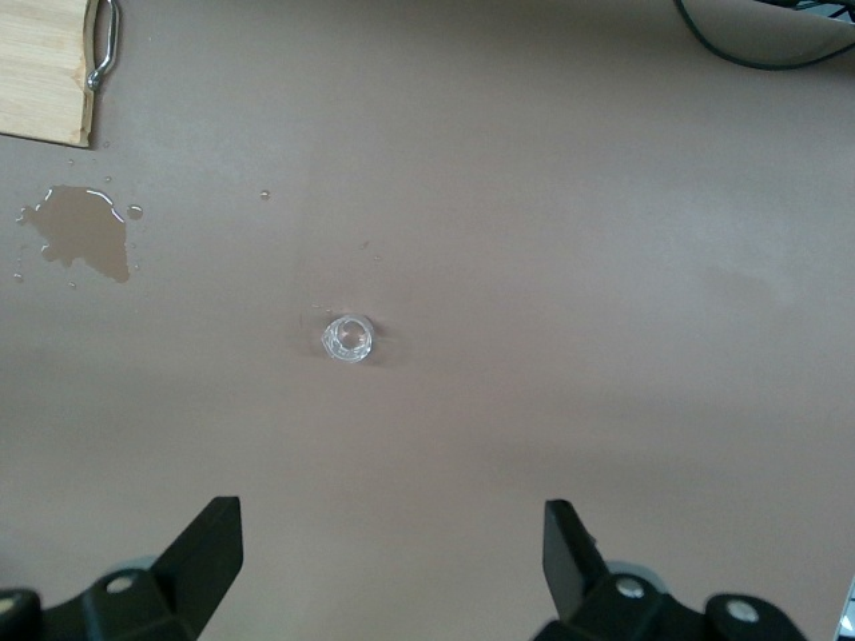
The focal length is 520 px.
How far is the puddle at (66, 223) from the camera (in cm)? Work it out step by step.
Actual size ~ 11.6 cm
Endpoints: (21, 210), (124, 241)
Size in pixels = sqrt((124 - 21)**2 + (241 - 210)**2) = 108 px
Depth = focal length * actual size / size in pixels = 520 * 11.6 / 108 = 55.9 cm
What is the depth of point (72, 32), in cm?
52.9
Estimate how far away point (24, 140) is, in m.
0.558
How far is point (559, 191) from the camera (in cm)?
57.8
